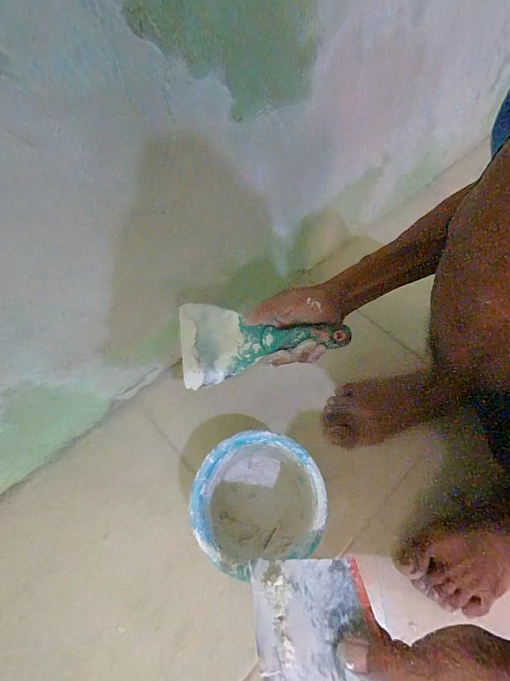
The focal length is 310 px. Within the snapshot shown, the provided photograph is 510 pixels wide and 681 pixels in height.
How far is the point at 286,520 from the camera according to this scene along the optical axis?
41.6cm

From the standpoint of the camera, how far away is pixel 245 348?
0.373 metres

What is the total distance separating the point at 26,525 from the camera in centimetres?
44.1

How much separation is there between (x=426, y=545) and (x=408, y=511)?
41mm

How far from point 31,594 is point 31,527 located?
0.079 meters

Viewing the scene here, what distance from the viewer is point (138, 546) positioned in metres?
0.431

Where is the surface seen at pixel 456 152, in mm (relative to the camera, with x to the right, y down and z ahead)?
(442, -412, 690)

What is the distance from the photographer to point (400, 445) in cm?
45.5

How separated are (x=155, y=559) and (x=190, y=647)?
10.5 cm

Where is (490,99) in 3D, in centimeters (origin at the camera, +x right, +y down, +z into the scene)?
(46.7, -47.7, 62.3)

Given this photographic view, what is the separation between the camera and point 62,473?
0.469m

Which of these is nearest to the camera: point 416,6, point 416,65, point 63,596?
point 416,6

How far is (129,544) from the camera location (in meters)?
0.432

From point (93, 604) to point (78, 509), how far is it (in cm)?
11.7

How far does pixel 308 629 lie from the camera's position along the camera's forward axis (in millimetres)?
224

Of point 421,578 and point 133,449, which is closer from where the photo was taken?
point 421,578

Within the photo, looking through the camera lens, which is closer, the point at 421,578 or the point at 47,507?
the point at 421,578

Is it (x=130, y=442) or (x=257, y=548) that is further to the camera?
(x=130, y=442)

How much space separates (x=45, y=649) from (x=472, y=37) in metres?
1.040

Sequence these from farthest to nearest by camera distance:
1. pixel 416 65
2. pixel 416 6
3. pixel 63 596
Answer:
1. pixel 416 65
2. pixel 63 596
3. pixel 416 6

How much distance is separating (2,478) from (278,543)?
1.292 feet

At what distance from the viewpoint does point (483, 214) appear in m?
0.314

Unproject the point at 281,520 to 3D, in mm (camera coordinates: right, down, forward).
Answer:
(35, 239, 417)
